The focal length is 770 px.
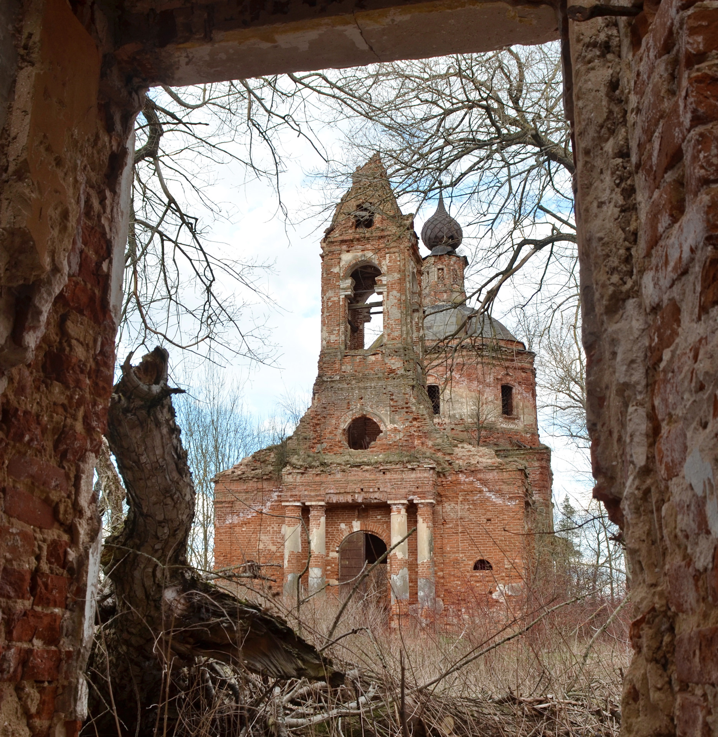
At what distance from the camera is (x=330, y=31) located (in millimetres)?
3027

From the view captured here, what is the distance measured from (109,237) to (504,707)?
2.91 m

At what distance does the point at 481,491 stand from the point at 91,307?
47.9ft

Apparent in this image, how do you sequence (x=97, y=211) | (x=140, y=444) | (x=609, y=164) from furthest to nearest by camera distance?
(x=140, y=444), (x=97, y=211), (x=609, y=164)

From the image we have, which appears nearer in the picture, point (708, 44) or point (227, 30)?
point (708, 44)

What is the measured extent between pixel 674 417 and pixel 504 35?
1.98m

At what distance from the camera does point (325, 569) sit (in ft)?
54.4

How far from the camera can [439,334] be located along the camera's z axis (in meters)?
28.1

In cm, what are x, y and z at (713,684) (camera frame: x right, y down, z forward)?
(64, 57, 138)

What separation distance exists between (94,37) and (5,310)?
128 centimetres

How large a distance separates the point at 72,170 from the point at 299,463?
14.9m

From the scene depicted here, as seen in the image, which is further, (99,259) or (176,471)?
(176,471)

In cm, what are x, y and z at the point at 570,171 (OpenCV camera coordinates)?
(204, -190, 742)

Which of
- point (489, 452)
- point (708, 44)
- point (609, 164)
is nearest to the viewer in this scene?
point (708, 44)

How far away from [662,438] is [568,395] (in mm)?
16930

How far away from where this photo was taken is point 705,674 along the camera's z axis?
4.66 feet

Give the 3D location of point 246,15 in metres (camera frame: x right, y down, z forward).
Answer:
(-0.44, -1.39, 3.03)

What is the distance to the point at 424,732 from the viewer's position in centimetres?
362

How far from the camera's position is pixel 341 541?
17000 mm

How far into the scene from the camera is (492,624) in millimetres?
6453

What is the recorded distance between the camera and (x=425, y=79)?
24.0ft

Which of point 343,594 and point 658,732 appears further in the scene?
point 343,594

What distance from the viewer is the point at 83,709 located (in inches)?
104
